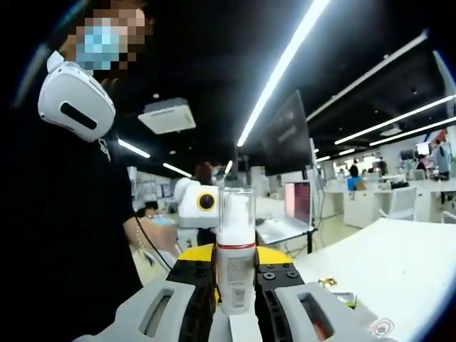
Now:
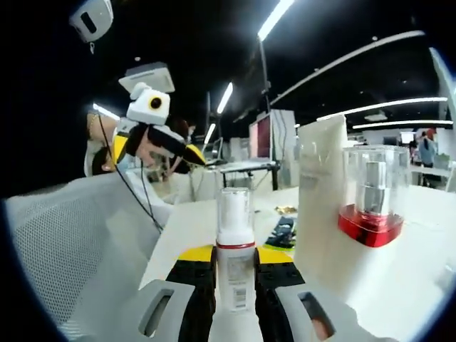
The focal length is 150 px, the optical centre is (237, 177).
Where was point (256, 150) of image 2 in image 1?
[293, 212]
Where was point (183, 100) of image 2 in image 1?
[203, 136]
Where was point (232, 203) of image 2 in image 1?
moved
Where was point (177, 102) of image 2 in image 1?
[198, 139]
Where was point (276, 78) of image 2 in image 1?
hidden
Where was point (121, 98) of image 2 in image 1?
[140, 132]
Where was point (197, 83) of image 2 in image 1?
[218, 117]
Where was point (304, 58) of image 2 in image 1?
[321, 85]
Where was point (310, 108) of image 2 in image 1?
[328, 133]
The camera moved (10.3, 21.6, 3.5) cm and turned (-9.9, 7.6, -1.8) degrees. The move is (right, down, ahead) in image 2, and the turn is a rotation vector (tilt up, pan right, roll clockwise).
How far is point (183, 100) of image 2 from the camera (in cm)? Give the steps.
Match in image 1: (203, 136)
Lens distortion: too large to triangulate
Depth ~ 351.8 cm
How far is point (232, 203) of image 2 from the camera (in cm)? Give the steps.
Match in image 1: it moved, so can't triangulate
Depth ~ 9.6 cm
